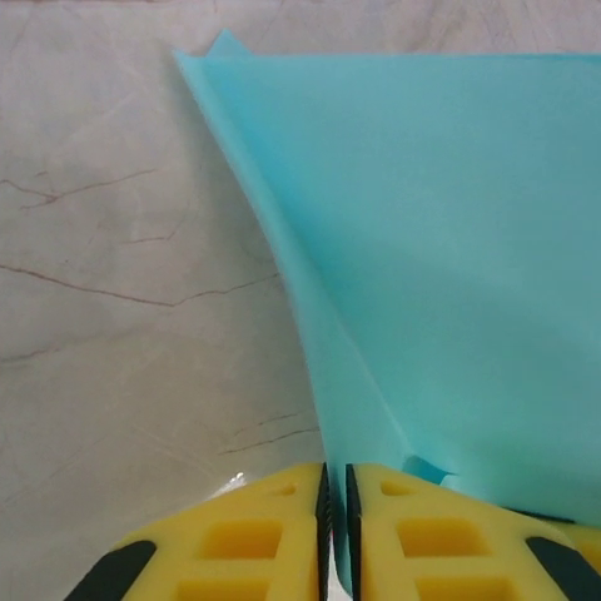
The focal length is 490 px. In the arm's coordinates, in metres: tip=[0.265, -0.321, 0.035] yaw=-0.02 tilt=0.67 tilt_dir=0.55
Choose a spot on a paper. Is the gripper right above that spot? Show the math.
Paper: pixel (505, 234)
Where the gripper would land: (295, 457)
Offset right in the picture ≈ 0.027 m
Offset up in the picture ≈ 0.048 m
Picture right, in the arm's axes = (cos(yaw), sin(yaw)) = (cos(-0.02), sin(-0.02)) = (1.000, -0.020)
Picture up, in the arm's axes = (-sin(yaw), cos(yaw)) = (0.020, 1.000)
Move = offset right · picture right + offset up · picture up = 0.027 · (1.000, -0.020) + 0.048 · (0.020, 1.000) = (0.028, 0.047) m
New position = tip + move = (0.265, -0.321) + (0.028, 0.047) = (0.293, -0.274) m
Distance to move = √(0.028² + 0.047²) = 0.055 m
Lined up (within 0.02 m)? 0.055 ≥ 0.02, so no
